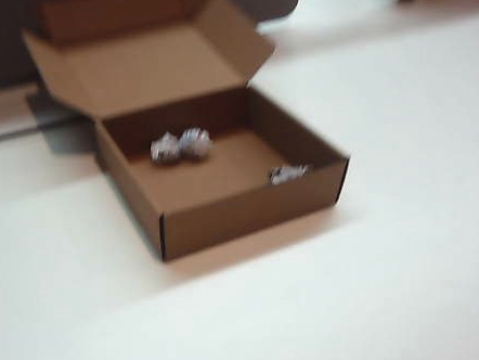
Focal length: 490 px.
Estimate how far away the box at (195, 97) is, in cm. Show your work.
Physical span ~ 26.1 cm
Edge pixels: (102, 161), (273, 45)
Span in the image = sqrt((273 - 102)**2 + (161 - 45)**2) = 207 px
Distance from the camera = focal length * physical span / span in the image = 490 * 26.1 / 207 = 61.8 cm
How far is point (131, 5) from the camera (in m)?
0.711
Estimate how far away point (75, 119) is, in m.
0.680
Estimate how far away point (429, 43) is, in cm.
82.7
